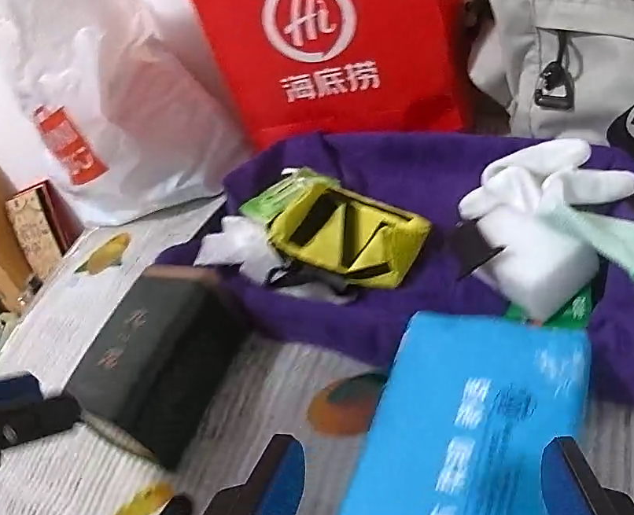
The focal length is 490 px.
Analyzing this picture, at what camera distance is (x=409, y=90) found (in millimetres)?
414

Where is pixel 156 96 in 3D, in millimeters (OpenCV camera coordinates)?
(-170, -167, 463)

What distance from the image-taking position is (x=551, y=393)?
6.76 inches

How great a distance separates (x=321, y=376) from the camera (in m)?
0.297

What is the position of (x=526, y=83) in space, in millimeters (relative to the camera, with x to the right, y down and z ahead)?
(164, -149, 355)

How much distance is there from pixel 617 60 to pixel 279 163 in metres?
0.322

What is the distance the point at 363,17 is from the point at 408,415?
33.2 centimetres

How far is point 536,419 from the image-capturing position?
0.544ft

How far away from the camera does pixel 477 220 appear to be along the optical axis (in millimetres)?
305

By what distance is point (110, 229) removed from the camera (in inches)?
22.84

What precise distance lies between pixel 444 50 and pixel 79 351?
1.387 feet

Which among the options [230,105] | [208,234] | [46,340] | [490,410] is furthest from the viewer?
[230,105]

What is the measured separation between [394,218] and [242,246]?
122 millimetres

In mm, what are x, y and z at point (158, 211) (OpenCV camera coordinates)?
(-191, -57, 559)

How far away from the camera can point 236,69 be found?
1.515 ft

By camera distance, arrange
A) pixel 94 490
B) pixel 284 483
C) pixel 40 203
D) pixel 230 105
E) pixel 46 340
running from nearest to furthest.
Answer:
pixel 284 483, pixel 94 490, pixel 46 340, pixel 230 105, pixel 40 203

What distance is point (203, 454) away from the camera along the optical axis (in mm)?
284

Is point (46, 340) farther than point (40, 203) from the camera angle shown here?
No

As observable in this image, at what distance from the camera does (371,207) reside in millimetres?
362

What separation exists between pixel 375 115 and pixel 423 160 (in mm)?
68

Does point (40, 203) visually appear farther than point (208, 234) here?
Yes

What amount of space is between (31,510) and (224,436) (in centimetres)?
18.8

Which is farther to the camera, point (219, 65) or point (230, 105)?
point (230, 105)
